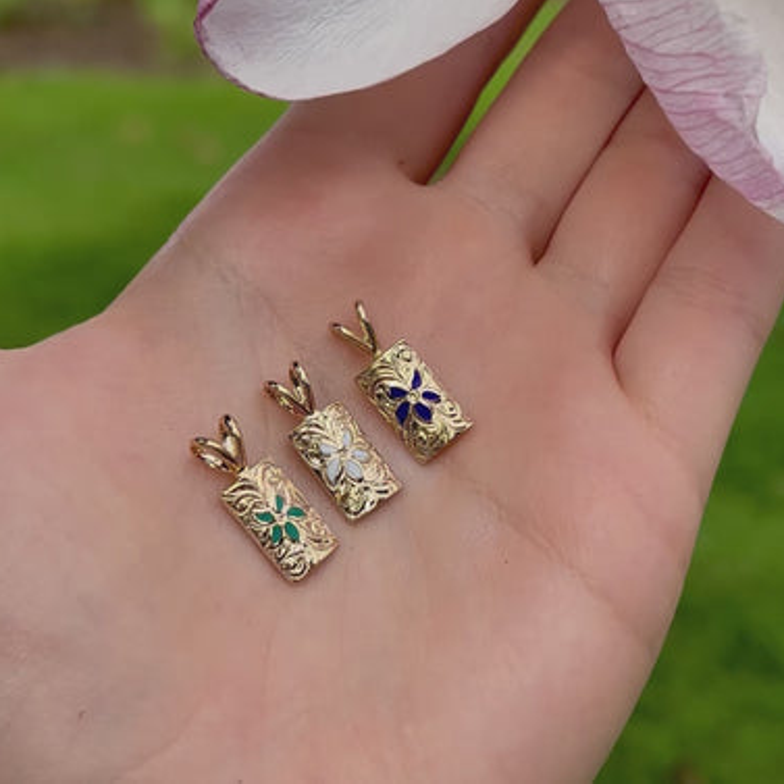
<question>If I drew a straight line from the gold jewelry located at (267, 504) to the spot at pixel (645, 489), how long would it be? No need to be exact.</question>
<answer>2 in.</answer>
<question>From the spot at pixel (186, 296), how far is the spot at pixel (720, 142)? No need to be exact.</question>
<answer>3 in.</answer>
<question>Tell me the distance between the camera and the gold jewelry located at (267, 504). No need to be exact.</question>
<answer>9 in.</answer>
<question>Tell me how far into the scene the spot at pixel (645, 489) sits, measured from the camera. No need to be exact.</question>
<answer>9 in.</answer>
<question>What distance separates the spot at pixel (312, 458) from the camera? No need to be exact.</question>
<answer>9 in.</answer>
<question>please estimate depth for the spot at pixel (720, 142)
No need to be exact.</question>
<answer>8 in.</answer>
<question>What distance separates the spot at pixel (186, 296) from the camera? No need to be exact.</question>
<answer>9 in.</answer>
